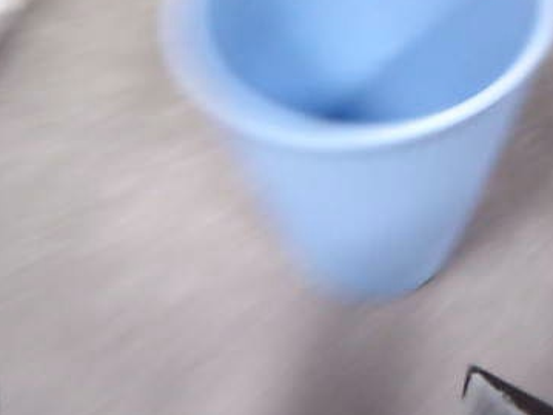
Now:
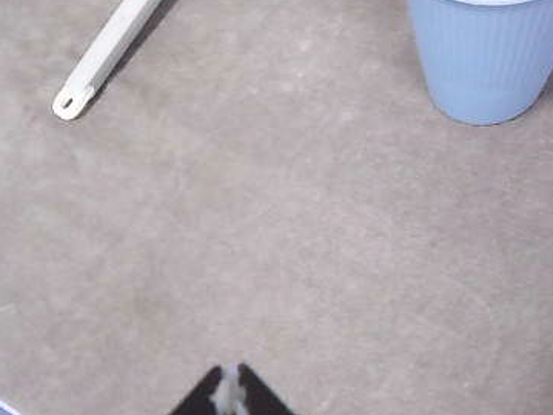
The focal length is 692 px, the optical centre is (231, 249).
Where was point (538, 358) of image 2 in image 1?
out of view
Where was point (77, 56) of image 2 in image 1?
out of view
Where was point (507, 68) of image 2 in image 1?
[400, 234]
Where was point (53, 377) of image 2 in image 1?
out of view
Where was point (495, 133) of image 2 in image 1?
[391, 314]
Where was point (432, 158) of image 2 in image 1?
[302, 354]
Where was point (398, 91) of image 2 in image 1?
[249, 252]
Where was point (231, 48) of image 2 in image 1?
[16, 192]
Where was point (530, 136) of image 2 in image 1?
[442, 318]
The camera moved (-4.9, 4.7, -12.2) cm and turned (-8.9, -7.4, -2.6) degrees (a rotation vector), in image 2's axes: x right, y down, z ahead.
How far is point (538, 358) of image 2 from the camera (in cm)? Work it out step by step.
Match in image 1: out of view, so can't triangulate
Depth by eye ~ 30.4 cm
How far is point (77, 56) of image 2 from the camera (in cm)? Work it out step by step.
Match in image 1: out of view, so can't triangulate
Depth by eye ~ 43.2 cm
